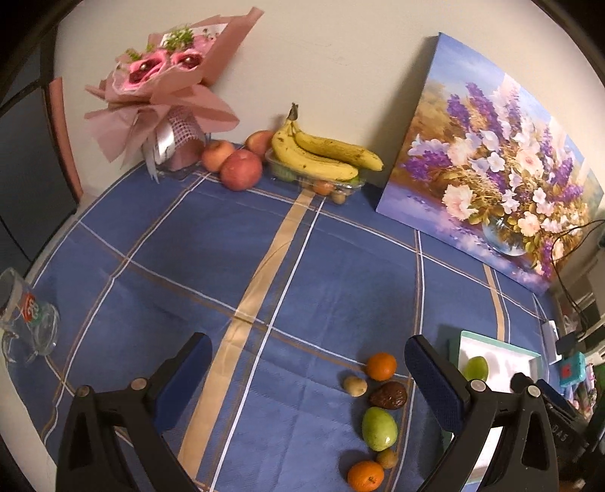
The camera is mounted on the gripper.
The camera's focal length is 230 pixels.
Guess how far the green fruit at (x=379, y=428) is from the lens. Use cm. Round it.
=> About 19 cm.
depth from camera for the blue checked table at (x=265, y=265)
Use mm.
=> Approximately 313 mm.
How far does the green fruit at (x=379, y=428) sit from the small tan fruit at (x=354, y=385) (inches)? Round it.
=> The distance is about 2 in.
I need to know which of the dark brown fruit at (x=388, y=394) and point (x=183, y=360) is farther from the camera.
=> The more distant is the dark brown fruit at (x=388, y=394).
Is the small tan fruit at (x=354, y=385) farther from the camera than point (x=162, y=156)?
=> No
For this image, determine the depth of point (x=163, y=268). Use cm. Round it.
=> Approximately 28 cm.
